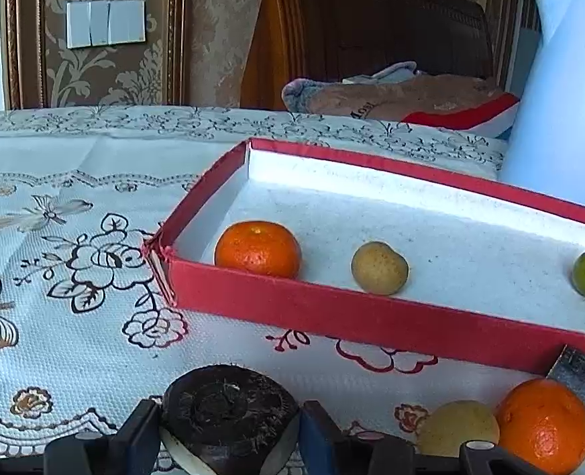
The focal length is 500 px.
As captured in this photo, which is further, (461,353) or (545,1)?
(545,1)

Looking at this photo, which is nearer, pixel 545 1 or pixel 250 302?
pixel 250 302

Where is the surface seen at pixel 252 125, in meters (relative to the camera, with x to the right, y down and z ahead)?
(-0.044, -0.129, 0.570)

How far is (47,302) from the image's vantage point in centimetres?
23.1

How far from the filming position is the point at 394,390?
8.40 inches

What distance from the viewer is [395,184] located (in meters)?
0.39

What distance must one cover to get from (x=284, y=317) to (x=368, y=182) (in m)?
0.19

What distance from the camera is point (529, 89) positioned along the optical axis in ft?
1.45

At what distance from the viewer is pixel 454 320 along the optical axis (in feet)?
0.72

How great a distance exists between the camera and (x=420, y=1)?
175.6 centimetres

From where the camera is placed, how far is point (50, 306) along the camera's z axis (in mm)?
229

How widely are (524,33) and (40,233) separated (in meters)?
3.80

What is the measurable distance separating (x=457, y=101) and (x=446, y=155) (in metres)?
1.04

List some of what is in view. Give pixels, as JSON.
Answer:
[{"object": "dark round water chestnut", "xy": [229, 426]}]

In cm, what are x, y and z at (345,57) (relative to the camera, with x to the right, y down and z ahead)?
(15.9, -51.7, 137.7)

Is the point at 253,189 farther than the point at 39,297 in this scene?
Yes

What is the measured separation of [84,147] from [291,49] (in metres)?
0.85

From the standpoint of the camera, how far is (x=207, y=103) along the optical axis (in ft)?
4.00
